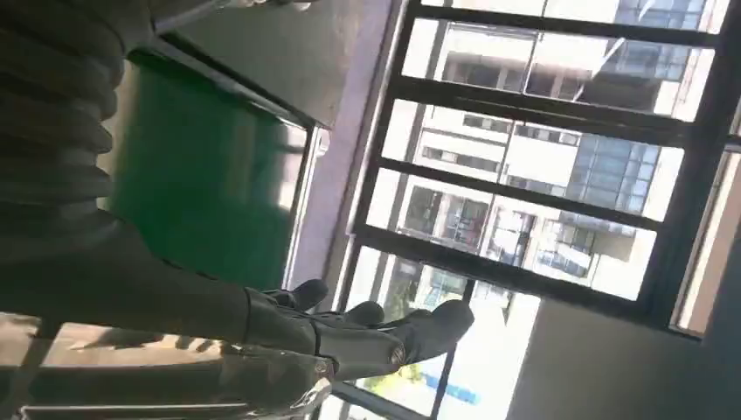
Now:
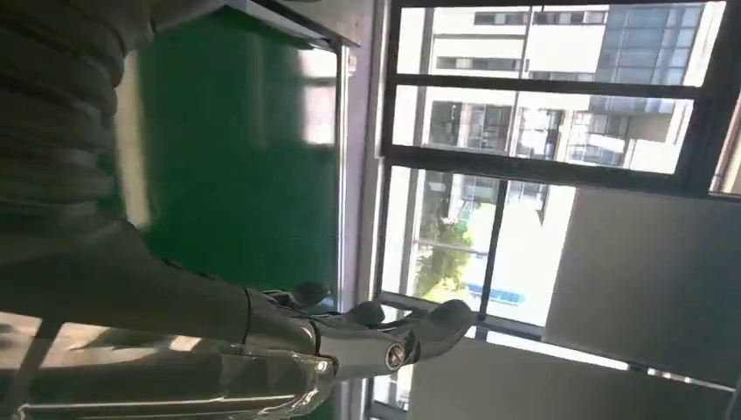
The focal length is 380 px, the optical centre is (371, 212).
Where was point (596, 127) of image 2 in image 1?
[564, 236]
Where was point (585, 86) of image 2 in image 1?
[556, 201]
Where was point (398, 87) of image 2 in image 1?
[381, 170]
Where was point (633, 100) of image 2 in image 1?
[598, 220]
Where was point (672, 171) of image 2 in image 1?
[634, 297]
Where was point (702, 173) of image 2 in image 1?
[662, 305]
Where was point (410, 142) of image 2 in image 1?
[384, 224]
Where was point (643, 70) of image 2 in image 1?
[609, 192]
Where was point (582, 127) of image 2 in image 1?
[551, 234]
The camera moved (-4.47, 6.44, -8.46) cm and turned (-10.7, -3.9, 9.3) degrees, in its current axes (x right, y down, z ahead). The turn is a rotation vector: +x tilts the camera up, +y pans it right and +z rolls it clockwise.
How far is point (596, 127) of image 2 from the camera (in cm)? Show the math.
Match in image 1: (564, 236)
Lens distortion: small
Without the rotation = (564, 236) rotated by (10.7, 3.9, -9.3) degrees = (596, 129)
Shift in y = 129 - 127 = 2 px, too small to triangulate
Depth ≈ 245.5 cm
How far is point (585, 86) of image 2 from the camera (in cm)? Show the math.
Match in image 1: (556, 201)
Lens distortion: small
Without the rotation = (556, 201) rotated by (10.7, 3.9, -9.3) degrees = (585, 93)
Shift in y = 93 - 86 = 7 px, too small to triangulate
Depth ≈ 244.3 cm
